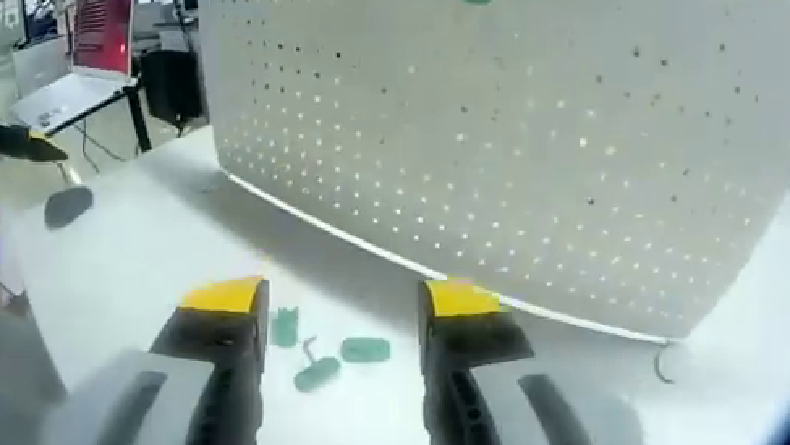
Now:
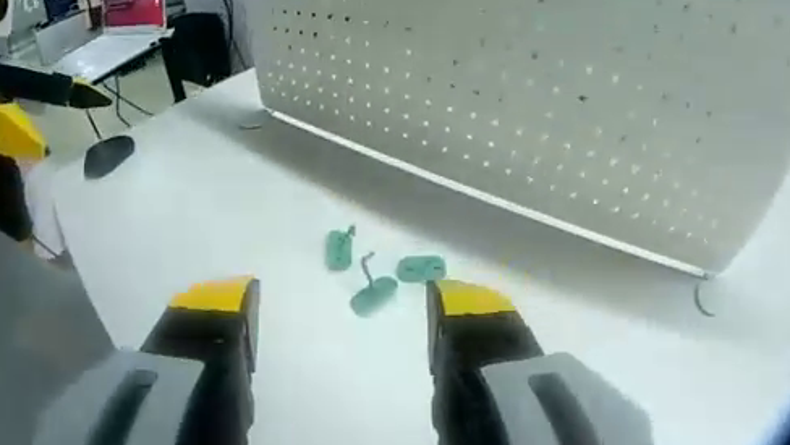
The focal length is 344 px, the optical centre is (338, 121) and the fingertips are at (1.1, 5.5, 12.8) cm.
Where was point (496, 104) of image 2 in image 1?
[451, 170]
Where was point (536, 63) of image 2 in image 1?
[495, 135]
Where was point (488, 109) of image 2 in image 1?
[441, 182]
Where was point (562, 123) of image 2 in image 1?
[524, 189]
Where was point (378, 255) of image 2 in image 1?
[320, 338]
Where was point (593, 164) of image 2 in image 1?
[557, 230]
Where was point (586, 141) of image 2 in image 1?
[551, 207]
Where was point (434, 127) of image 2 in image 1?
[385, 200]
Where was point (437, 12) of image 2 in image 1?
[394, 86]
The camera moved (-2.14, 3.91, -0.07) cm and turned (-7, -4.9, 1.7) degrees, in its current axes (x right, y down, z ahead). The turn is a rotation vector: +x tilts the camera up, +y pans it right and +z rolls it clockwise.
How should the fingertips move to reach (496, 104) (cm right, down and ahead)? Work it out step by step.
Same point in image 1: (451, 170)
Lens distortion: too large to triangulate
Estimated depth: about 30.6 cm
Right of the camera: about 15.2 cm
Down from the camera: about -1.6 cm
Offset = (right, down, depth) - fingertips = (15.2, -1.6, 30.6) - (1.1, 5.5, 12.8) = (14.1, -7.1, 17.8) cm
Between the fingers? no
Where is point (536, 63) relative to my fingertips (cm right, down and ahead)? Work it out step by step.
Same point in image 1: (495, 135)
Lens distortion: too large to triangulate
Estimated depth: about 26.2 cm
Right of the camera: about 17.4 cm
Down from the camera: about -5.0 cm
Offset = (right, down, depth) - fingertips = (17.4, -5.0, 26.2) - (1.1, 5.5, 12.8) = (16.3, -10.5, 13.4) cm
Between the fingers? no
